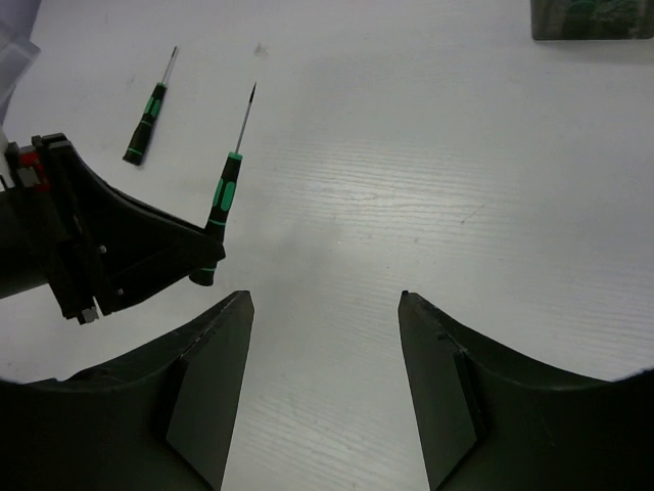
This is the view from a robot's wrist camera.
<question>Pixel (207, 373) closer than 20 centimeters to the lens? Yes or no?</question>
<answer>Yes</answer>
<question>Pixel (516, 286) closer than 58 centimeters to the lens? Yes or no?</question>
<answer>Yes</answer>
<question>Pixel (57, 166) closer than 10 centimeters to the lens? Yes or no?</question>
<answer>No</answer>
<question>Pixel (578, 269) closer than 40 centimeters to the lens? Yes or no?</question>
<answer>Yes</answer>
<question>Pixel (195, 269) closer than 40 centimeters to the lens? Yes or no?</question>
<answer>Yes</answer>
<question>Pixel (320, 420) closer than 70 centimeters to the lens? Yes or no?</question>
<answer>Yes</answer>
